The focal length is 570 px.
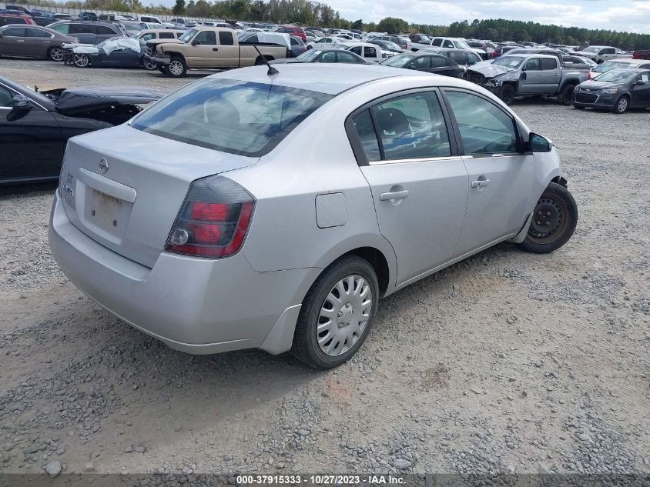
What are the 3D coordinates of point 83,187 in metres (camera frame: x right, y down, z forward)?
(-1.34, -0.31, 3.19)

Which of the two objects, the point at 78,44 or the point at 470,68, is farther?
the point at 78,44

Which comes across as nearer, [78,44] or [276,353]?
[276,353]

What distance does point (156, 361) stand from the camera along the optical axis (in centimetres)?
343

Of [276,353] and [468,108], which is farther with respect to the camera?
[468,108]

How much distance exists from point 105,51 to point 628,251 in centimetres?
2216

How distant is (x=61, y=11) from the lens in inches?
2556

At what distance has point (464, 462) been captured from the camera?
9.04ft

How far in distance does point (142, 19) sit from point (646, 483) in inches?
1912

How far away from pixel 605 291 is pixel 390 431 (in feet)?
8.80

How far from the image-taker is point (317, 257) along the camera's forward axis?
116 inches

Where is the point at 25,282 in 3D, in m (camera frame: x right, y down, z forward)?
(-2.26, 0.30, 4.33)

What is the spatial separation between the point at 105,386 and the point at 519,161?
341cm

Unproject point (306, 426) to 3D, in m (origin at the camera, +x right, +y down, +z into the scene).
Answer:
(-0.09, 0.94, 2.94)

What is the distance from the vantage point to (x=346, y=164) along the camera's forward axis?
3.17 metres

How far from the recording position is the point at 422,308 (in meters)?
4.25

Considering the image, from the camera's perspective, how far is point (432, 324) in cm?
404

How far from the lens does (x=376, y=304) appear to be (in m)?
3.56

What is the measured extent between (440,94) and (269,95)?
125 cm

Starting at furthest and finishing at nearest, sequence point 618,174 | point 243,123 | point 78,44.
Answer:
point 78,44 > point 618,174 > point 243,123

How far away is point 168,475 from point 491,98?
3541mm

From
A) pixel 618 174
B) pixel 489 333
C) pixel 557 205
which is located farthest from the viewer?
pixel 618 174

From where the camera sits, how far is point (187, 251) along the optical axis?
265 cm
